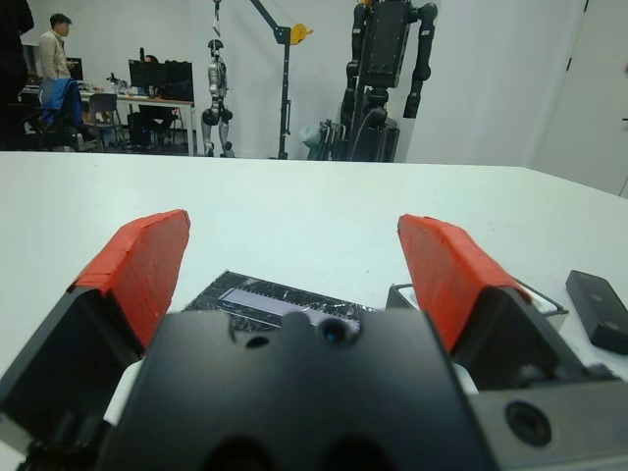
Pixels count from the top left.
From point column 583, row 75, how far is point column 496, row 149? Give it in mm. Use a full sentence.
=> The real-world distance between point column 583, row 75 and point column 496, row 149 is approximately 572 mm.
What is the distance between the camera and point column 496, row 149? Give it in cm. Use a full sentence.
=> Point column 496, row 149 sits 187.5 cm from the camera.
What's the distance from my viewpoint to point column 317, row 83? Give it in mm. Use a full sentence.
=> From where the picture was taken, point column 317, row 83 is about 1477 mm away.
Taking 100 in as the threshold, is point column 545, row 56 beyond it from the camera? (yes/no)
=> no
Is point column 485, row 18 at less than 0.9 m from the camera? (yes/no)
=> no
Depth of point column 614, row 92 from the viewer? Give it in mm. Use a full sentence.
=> The distance from the camera to point column 614, row 92 is 1467 mm.
